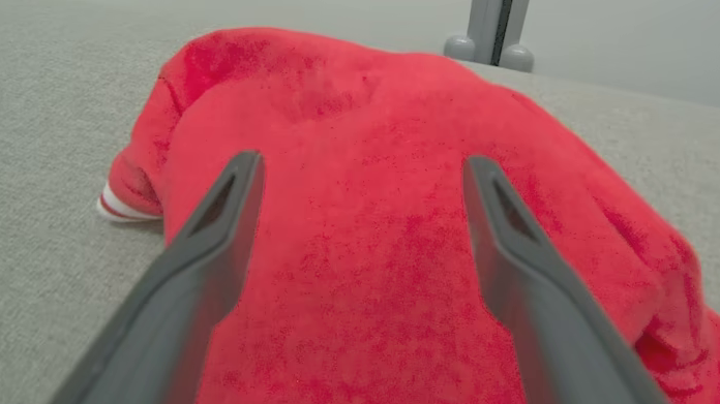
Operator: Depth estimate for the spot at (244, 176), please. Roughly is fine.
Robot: 10 cm.
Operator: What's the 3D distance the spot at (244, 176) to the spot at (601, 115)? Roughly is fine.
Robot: 27 cm.
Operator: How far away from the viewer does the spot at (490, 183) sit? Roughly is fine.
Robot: 10 cm.
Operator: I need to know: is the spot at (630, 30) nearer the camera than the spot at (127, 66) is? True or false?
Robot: False.
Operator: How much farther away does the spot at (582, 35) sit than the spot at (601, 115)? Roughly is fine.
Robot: 26 cm.
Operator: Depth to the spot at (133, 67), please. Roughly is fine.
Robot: 32 cm.
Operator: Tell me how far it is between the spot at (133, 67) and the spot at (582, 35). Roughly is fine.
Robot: 49 cm.
